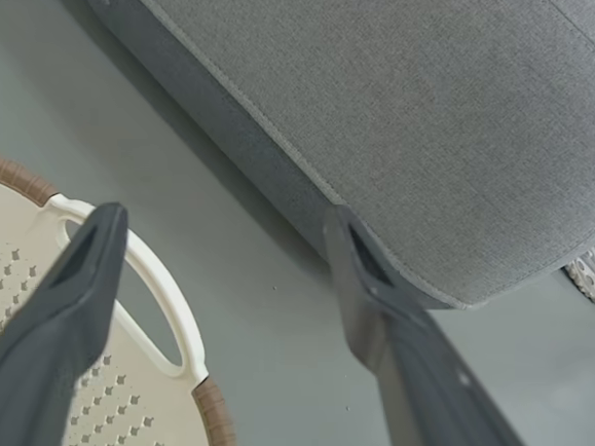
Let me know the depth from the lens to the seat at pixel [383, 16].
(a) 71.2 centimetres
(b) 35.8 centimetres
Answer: (b) 35.8 centimetres
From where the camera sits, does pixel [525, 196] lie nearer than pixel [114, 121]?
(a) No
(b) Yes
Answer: (b) Yes
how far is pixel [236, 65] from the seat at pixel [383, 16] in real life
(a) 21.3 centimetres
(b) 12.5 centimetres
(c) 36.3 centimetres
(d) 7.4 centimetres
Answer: (b) 12.5 centimetres
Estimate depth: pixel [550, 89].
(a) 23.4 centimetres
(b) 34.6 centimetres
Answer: (b) 34.6 centimetres
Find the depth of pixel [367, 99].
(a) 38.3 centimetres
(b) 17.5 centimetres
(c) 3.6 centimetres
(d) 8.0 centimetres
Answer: (a) 38.3 centimetres
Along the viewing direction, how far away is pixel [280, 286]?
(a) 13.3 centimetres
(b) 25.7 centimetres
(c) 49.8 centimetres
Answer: (c) 49.8 centimetres
